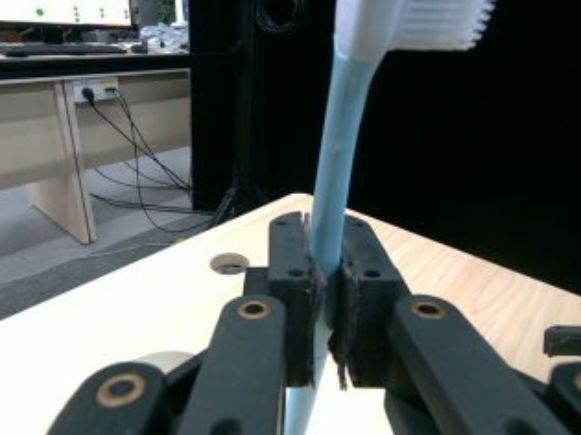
Operator: Based on this photo, what's the distance between the spot at (139,174) and the toothbrush at (336,163) (feet)? Roughly is fine. Say it as you would aloud.
Robot: Seven feet.
Operator: Does the spot at (139,174) lie farther from the camera than the toothbrush at (336,163)? Yes or no?
Robot: Yes.
Operator: Would you say the spot at (262,54) or the spot at (351,277) is farther from the camera?
Robot: The spot at (262,54).
Operator: Give me the depth of the spot at (478,190). [feet] Roughly is fine. Say it as you would aloud.
Robot: Three feet.
Operator: Is the gap between the camera and the spot at (113,236) smaller than 4.4 feet? Yes or no?
Robot: No.
Operator: Ranking the spot at (474,176) and the spot at (227,166) by distance from the camera, which comes out farther?
Robot: The spot at (227,166).
Operator: What's the distance between the spot at (351,277) and the spot at (474,176) (feet)? Roughly is fine. Say it as you would aloud.
Robot: Four feet.
